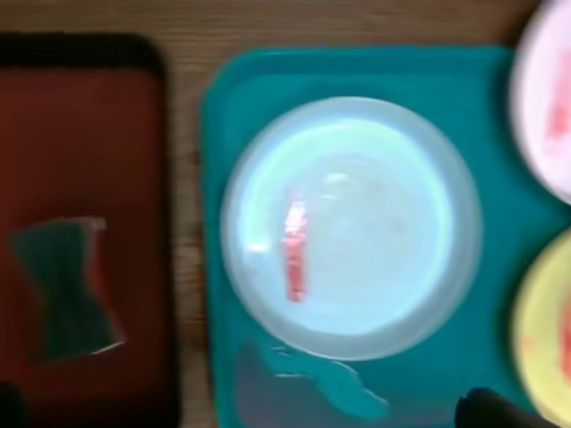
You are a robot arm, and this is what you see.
how wide the light-blue plate is? Maybe 20.6 centimeters.
please estimate depth for the light-blue plate Approximately 34.0 centimeters.
